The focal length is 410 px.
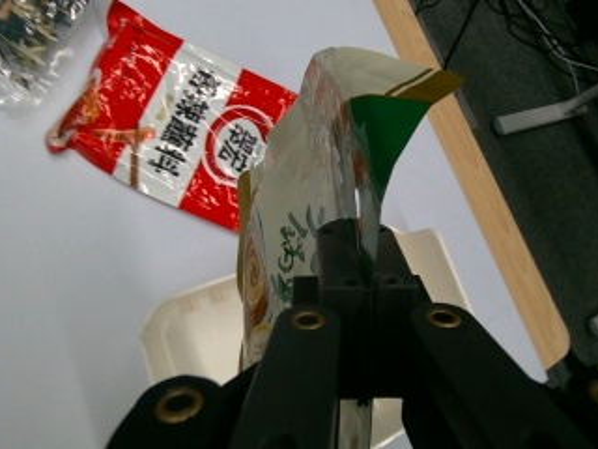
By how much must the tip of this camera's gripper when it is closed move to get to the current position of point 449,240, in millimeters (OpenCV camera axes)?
(151, 11, 325)

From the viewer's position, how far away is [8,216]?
0.31 meters

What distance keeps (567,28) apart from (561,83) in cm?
31.9

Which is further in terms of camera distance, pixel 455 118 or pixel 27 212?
pixel 455 118

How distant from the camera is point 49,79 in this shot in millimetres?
341

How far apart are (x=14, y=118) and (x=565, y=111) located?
177.7 cm

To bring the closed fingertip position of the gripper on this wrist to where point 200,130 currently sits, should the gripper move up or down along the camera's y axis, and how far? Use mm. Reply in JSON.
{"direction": "up", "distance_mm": 92}

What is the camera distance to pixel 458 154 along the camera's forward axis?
0.50 meters

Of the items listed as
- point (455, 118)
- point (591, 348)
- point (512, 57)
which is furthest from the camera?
point (512, 57)

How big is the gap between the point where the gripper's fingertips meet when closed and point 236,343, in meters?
0.25

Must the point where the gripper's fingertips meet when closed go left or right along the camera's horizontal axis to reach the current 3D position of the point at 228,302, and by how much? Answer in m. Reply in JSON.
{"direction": "left", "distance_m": 0.072}

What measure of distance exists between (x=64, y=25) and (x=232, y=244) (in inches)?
9.09

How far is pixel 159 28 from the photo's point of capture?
1.247ft

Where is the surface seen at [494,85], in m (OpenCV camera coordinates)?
(0.744, -0.531, 1.508)

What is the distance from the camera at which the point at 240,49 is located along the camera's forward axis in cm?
41.3

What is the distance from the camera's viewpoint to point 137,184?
34.5 centimetres

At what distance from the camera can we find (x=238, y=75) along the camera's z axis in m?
0.40

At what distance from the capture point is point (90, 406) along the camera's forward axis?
0.980 ft

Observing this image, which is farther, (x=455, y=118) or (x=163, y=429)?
(x=455, y=118)

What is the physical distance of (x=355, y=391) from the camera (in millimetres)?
78

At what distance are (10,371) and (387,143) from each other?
319mm

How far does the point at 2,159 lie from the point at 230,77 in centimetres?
20.1

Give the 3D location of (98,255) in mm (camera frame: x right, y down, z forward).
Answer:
(-157, 24, 325)

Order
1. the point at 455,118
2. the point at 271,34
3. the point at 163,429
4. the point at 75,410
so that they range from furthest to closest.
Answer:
the point at 455,118 → the point at 271,34 → the point at 75,410 → the point at 163,429

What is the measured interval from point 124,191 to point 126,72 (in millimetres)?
104

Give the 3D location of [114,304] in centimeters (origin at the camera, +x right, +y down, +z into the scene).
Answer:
(-14.2, 6.2, 32.0)
